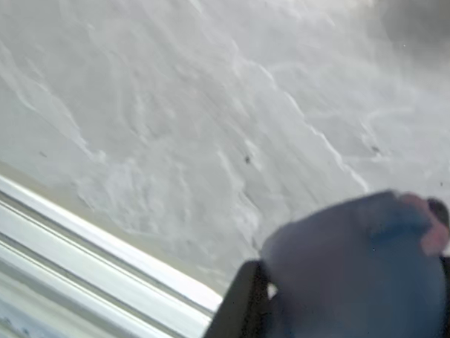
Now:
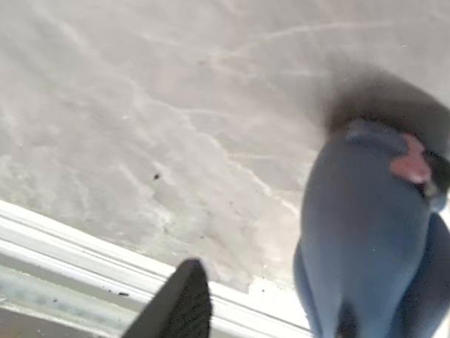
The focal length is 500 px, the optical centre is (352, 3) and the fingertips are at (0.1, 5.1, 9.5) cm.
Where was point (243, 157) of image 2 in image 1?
[316, 117]
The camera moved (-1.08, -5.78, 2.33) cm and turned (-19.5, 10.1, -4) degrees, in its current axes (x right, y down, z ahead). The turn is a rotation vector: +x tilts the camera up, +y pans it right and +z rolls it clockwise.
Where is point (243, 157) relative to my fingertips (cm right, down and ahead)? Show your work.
Same point in image 1: (316, 117)
Lens distortion: small
Without the rotation = (316, 117) rotated by (19.5, -10.1, 4) degrees = (224, -61)
Disparity in y = -61 - 157 = -218 px
Pixels from centre = -61 - 3 = -64 px
Depth = (focal length * move down - pixels from centre * move ahead) / disparity = (500 * (-5.78) - (-64) * 2.33) / (-218) = (-2890 - (-149.12)) / (-218) = -2740.88 / (-218) = 12.6 cm
Right of the camera: about -2.7 cm
Down from the camera: about 3.6 cm
Offset = (right, down, depth) - fingertips = (-2.7, 3.6, 12.6) - (0.1, 5.1, 9.5) = (-2.8, -1.5, 3.1) cm
Would closing now pinch that exact spot? no
